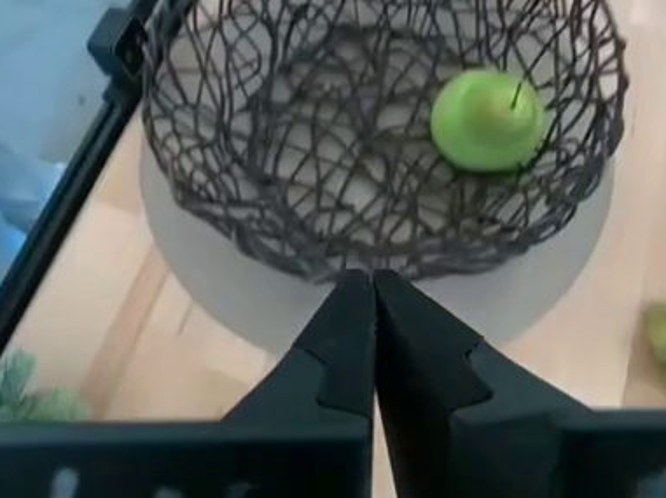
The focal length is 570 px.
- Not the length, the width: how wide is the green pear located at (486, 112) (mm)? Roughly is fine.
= 77
